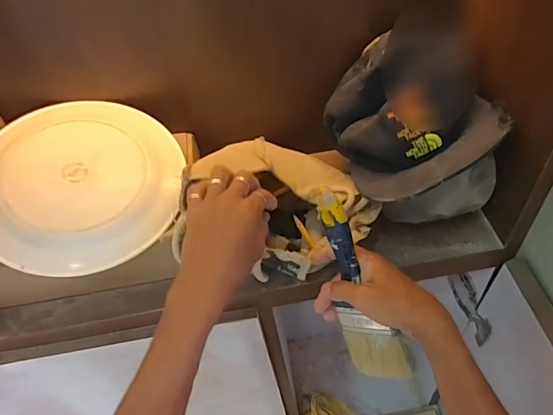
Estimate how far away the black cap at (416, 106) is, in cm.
49.9
